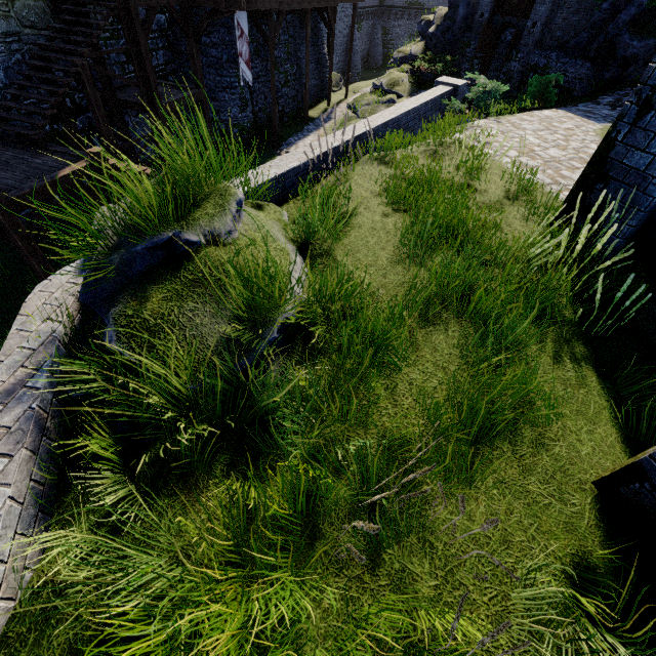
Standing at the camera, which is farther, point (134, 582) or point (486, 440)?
point (486, 440)

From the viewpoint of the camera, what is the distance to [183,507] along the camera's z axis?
7.44 ft

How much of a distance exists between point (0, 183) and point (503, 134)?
12.6 metres

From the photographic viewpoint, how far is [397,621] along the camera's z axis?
76.7 inches

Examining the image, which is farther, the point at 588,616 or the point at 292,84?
the point at 292,84

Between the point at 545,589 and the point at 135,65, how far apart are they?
54.5 feet

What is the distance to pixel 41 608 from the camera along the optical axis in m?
1.94

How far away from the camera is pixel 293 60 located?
21406 millimetres

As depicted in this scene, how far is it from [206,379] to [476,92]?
13129mm

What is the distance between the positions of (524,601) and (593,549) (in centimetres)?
64

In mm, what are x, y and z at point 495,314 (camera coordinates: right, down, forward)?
(1875, -155, 3670)

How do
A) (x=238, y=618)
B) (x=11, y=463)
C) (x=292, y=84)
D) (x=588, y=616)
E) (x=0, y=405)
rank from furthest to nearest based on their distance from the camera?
(x=292, y=84) > (x=0, y=405) > (x=11, y=463) > (x=588, y=616) > (x=238, y=618)

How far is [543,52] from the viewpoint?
1561 centimetres

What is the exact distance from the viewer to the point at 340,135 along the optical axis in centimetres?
776

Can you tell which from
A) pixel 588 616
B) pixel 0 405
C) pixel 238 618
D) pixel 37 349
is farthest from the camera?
pixel 37 349

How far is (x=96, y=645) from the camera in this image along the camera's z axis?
1843mm

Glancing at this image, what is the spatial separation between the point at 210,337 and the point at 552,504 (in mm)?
3007

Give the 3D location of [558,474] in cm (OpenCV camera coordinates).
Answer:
(183, 116, 261)

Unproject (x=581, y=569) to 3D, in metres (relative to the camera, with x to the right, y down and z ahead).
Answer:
(1.67, 1.59, 2.16)

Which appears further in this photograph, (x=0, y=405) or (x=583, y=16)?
(x=583, y=16)

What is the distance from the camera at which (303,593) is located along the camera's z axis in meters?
2.00

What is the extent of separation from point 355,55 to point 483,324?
46.2 metres

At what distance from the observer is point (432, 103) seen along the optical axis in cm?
1102
